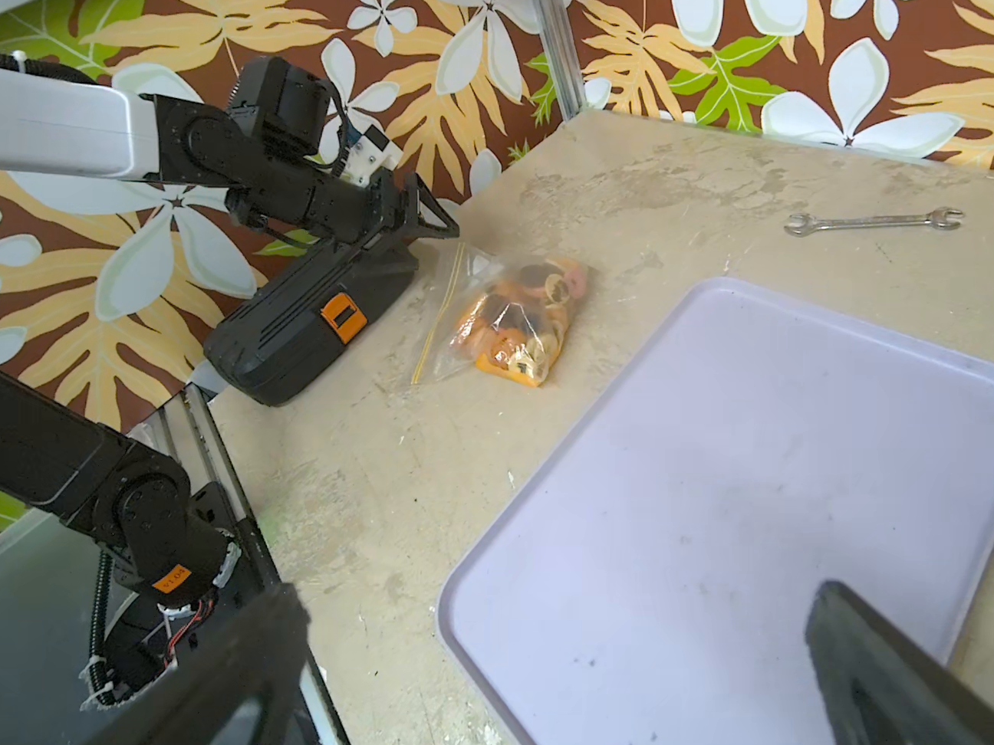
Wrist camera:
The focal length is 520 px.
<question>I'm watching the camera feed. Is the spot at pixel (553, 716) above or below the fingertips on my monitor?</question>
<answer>below</answer>
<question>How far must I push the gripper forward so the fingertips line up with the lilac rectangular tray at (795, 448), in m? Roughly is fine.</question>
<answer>0.24 meters</answer>
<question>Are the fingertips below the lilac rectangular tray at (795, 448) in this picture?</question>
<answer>yes</answer>
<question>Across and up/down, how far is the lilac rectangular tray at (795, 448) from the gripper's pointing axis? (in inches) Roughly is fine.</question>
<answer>7 inches to the right, 6 inches down</answer>
